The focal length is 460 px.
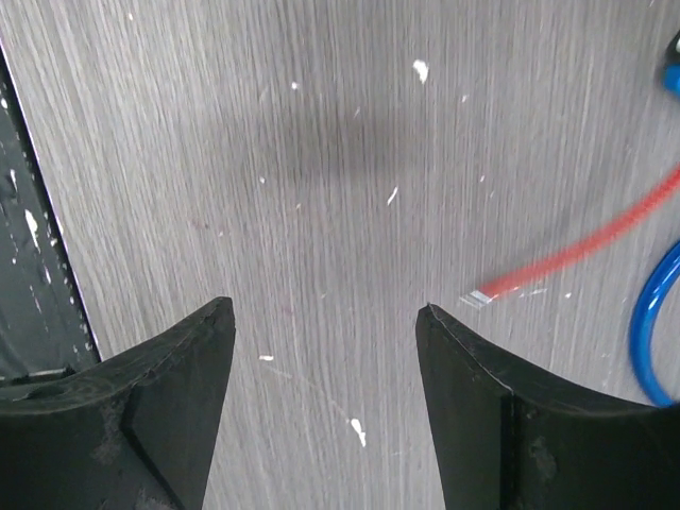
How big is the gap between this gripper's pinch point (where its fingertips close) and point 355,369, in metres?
0.157

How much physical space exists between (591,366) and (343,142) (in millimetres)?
236

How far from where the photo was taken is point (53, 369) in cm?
26.5

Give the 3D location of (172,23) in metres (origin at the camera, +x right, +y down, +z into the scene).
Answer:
(-0.076, -0.104, 0.205)

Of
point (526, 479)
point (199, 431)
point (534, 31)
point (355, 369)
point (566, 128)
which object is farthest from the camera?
point (355, 369)

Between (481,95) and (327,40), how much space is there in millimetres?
83

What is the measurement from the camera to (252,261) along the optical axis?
25.6 cm

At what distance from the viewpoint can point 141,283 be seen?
0.253 metres

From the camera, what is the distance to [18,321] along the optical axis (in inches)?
9.84

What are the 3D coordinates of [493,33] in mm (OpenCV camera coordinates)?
(75, -109, 226)

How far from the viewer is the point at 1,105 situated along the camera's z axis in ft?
0.684

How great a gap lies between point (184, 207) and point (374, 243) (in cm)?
10.5

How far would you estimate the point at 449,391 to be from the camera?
0.104m

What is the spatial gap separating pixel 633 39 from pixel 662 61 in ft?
0.071

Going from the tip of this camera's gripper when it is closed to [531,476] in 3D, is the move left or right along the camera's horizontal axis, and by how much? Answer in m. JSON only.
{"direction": "right", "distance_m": 0.032}

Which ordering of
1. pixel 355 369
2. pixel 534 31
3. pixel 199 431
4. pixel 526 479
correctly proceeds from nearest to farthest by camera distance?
1. pixel 526 479
2. pixel 199 431
3. pixel 534 31
4. pixel 355 369

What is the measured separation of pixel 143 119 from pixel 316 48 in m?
0.089

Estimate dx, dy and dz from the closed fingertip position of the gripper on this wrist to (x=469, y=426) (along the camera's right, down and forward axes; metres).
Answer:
(0.030, 0.016, -0.059)

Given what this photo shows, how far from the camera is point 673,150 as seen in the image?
0.264 metres

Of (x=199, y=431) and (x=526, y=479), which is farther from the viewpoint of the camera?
(x=199, y=431)

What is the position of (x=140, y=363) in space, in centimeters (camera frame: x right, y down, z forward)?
(-3.9, 2.1, 8.9)

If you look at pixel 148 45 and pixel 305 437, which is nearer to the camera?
pixel 148 45

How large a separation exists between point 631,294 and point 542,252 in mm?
77

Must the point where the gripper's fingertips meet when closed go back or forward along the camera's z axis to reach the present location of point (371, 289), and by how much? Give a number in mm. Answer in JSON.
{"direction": "forward", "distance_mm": 124}

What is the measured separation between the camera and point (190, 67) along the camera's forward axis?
21.3 cm

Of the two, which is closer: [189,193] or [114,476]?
[114,476]

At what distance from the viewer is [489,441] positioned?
79mm
